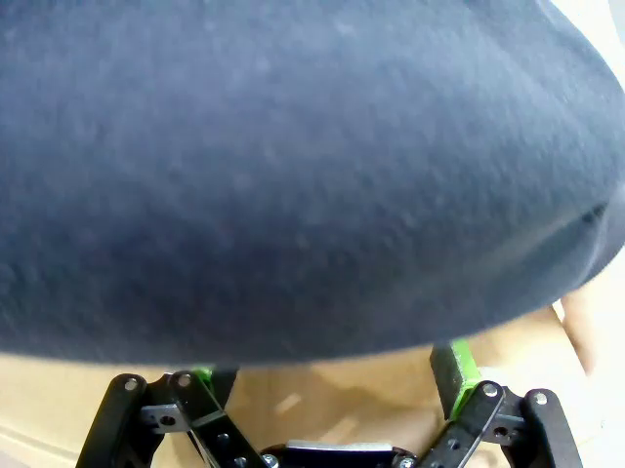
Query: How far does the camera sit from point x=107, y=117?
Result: roughly 2.4 inches
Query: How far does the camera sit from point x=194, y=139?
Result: roughly 2.5 inches
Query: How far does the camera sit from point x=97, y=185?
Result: roughly 2.5 inches
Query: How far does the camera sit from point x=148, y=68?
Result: roughly 2.4 inches
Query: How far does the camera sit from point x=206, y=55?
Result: roughly 2.4 inches
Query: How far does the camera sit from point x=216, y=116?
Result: roughly 2.5 inches
